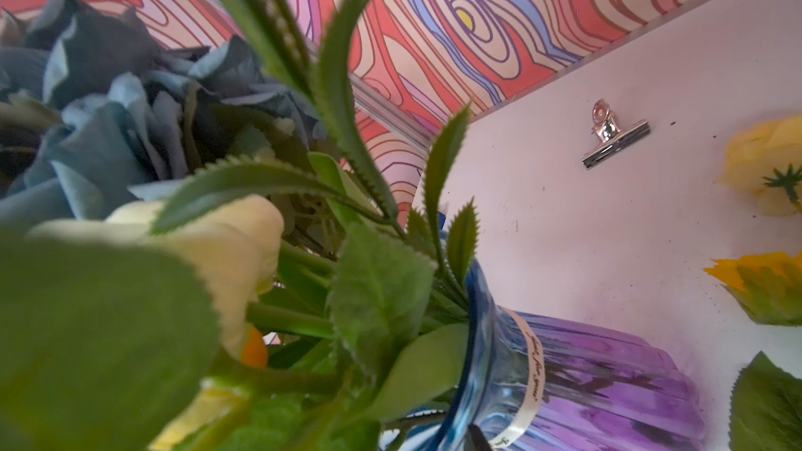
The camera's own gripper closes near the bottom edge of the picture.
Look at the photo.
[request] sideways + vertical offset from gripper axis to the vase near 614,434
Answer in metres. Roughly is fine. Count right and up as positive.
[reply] [+0.10, -0.06]
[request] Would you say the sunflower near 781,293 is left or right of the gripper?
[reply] right
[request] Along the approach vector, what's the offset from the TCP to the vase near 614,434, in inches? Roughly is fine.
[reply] 2
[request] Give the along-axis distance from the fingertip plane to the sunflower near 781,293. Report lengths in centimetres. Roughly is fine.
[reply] 8
